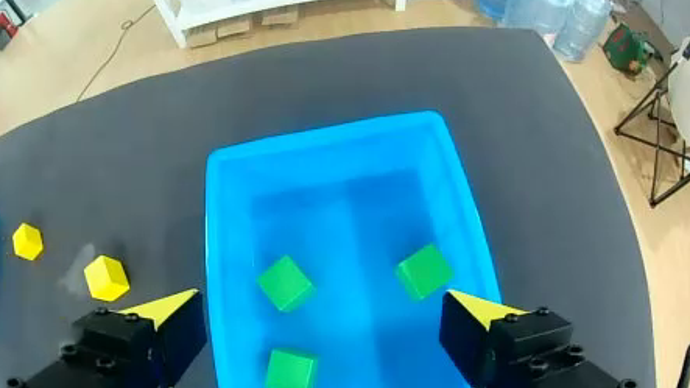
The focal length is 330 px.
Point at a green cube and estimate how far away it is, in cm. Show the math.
Pixel: (425, 270)
Opposite edges: (403, 286), (445, 258)
Apparent size = sqrt((445 - 403)**2 + (286 - 258)**2) = 50 px
Actual size ~ 3.4 cm
Distance = focal length * actual size / apparent size = 330 * 3.4 / 50 = 22.4 cm
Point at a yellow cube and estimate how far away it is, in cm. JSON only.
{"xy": [103, 276], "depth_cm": 23.4}
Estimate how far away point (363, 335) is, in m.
0.227
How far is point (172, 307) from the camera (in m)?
0.089
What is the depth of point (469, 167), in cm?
28.0
